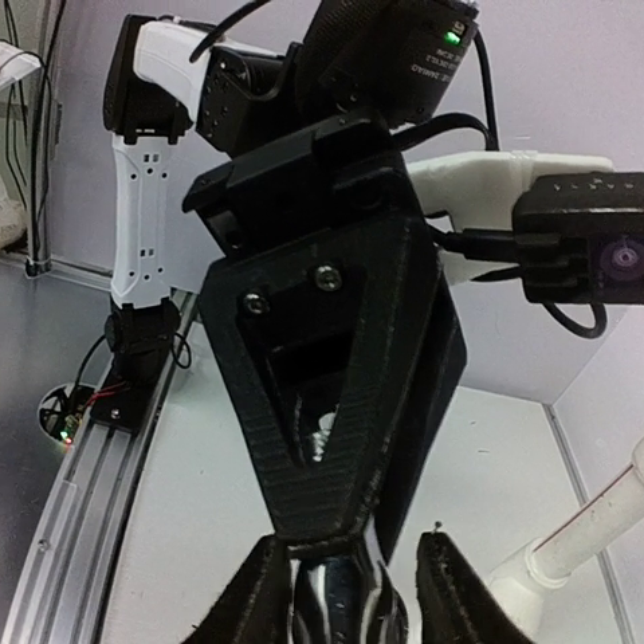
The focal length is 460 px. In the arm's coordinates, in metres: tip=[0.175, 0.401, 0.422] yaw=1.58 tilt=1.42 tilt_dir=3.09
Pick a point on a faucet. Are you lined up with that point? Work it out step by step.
Faucet: at (349, 608)
Spot straight below the gripper: (361, 553)
Error right in the image ≈ -0.006 m
Error up in the image ≈ -0.016 m
Image right, in the arm's axes = (cos(yaw), sin(yaw)) = (cos(1.58), sin(1.58)) = (-0.009, 1.000)
Image up, in the arm's axes = (-sin(yaw), cos(yaw)) = (-1.000, -0.009)
Move = error right × image right + error up × image up = -0.006 × (-0.009, 1.000) + (-0.016) × (-1.000, -0.009) = (0.016, -0.006) m
Target = tip + move = (0.175, 0.401) + (0.016, -0.006) = (0.191, 0.395) m
Distance to move = √(0.016² + (-0.006)²) = 0.017 m
Lined up (within 0.02 m)? 0.017 < 0.02, so yes
